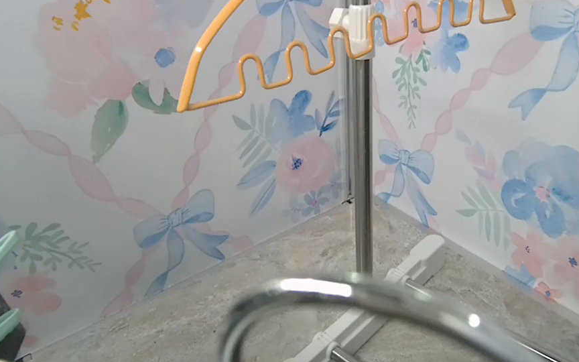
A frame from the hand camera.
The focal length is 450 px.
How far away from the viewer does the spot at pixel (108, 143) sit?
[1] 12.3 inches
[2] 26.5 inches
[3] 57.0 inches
2
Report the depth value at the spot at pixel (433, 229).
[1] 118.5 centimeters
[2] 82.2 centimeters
2
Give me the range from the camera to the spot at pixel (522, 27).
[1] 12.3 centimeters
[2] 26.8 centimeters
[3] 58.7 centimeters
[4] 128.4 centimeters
3
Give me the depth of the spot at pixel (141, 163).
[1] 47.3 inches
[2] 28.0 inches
2
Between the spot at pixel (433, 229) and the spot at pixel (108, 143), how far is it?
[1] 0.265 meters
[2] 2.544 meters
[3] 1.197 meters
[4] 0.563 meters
4
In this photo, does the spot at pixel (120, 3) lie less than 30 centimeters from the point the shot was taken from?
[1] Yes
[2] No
2
